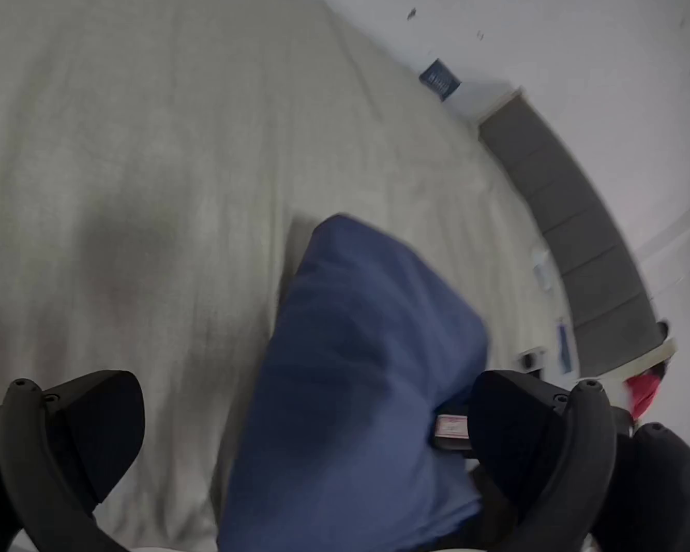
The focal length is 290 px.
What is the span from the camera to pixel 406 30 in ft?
2.690

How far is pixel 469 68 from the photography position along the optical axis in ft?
3.122

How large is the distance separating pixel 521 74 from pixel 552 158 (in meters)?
0.436

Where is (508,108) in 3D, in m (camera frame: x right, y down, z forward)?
(0.773, -0.711, 1.071)

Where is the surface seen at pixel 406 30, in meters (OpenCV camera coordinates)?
(0.265, -0.883, 0.820)

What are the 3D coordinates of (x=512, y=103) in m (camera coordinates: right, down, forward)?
(0.799, -0.734, 1.057)

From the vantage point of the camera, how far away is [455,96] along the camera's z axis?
107.6 cm

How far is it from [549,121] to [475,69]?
555 mm

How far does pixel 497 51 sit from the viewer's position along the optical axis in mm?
869

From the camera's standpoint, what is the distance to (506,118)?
1.072 meters

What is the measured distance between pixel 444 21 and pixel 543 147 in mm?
608

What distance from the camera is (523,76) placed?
0.952 meters

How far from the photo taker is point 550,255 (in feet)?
2.614

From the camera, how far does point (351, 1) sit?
71.2 centimetres

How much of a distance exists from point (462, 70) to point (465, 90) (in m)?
0.099

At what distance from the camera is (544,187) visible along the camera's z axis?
0.885m
